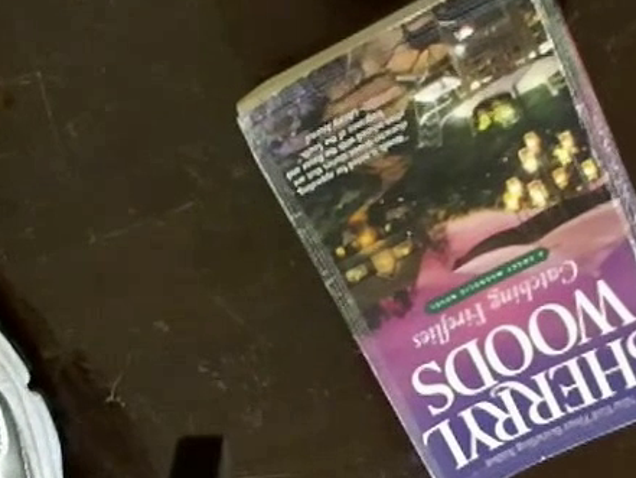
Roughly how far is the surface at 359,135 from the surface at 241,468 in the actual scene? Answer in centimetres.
16.9 centimetres.
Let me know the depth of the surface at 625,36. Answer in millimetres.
375 millimetres.
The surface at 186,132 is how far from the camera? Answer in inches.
15.8 inches.
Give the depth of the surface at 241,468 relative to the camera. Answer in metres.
0.450 metres.
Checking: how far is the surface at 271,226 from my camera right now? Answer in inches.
16.1 inches.
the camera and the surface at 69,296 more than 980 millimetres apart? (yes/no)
No.
